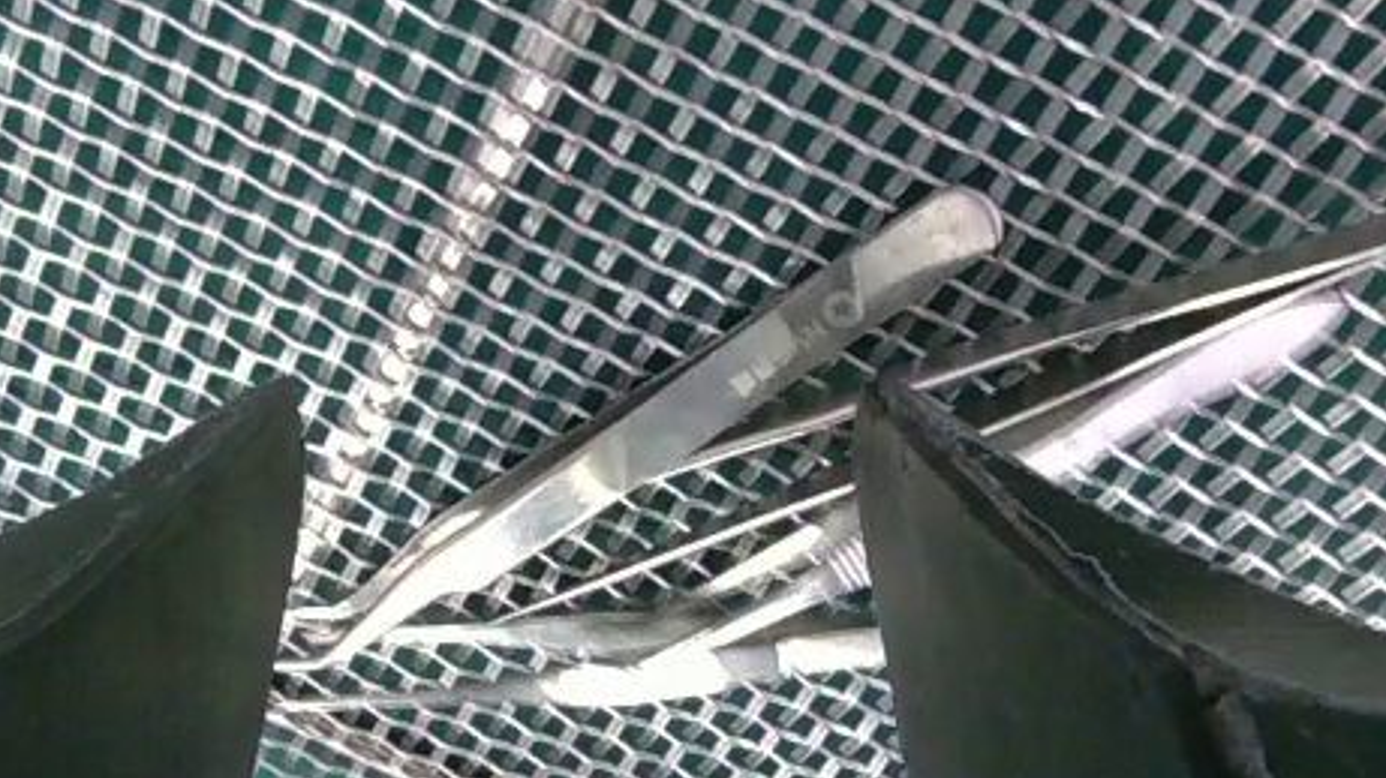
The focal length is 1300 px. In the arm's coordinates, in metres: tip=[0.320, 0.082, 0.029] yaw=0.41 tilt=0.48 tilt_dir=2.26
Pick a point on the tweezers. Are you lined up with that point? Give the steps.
Tweezers: at (735, 379)
Spot straight below the gripper: (596, 336)
Error right in the image ≈ 0.018 m
Error up in the image ≈ -0.004 m
Image right, in the arm's axes = (cos(yaw), sin(yaw)) = (cos(0.41), sin(0.41)) = (0.917, 0.399)
Image up, in the arm's axes = (-sin(yaw), cos(yaw)) = (-0.399, 0.917)
Move = error right · image right + error up · image up = 0.018 · (0.917, 0.399) + (-0.004) · (-0.399, 0.917) = (0.018, 0.004) m
Target = tip + move = (0.320, 0.082) + (0.018, 0.004) = (0.338, 0.086) m
Distance to move = √(0.018² + 0.004²) = 0.018 m
Lined up (within 0.02 m)? 0.018 < 0.02, so yes
